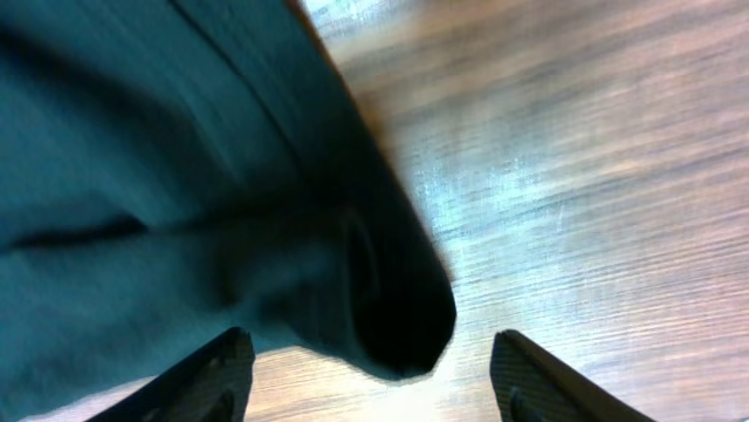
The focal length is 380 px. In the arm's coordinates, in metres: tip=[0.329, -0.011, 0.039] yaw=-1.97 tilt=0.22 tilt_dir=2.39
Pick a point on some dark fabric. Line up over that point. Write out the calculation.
Dark fabric: at (206, 212)
Spot straight below the gripper: (382, 230)
Error right in the picture ≈ -0.062 m
Error up in the picture ≈ 0.003 m
Picture right, in the arm's axes = (cos(yaw), sin(yaw)) = (cos(-1.97), sin(-1.97)) = (-0.389, -0.921)
Picture up, in the arm's axes = (-sin(yaw), cos(yaw)) = (0.921, -0.389)
Move = error right * picture right + error up * picture up = -0.062 * (-0.389, -0.921) + 0.003 * (0.921, -0.389) = (0.027, 0.056) m
Target = tip + move = (0.329, -0.011) + (0.027, 0.056) = (0.356, 0.045) m
Length of the move = sqrt(0.027^2 + 0.056^2) = 0.062 m
Lined up already (within 0.02 m)? 0.062 >= 0.02, so no
